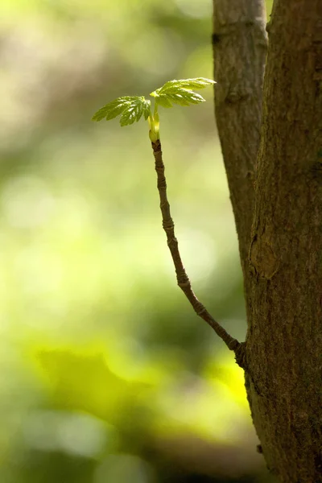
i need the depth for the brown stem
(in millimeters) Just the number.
335
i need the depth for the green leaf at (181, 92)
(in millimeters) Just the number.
311
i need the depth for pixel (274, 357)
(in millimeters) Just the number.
329
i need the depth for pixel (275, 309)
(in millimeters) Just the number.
320
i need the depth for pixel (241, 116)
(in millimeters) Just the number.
392
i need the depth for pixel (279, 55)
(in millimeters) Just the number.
284
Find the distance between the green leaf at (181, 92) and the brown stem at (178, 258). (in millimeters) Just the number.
67
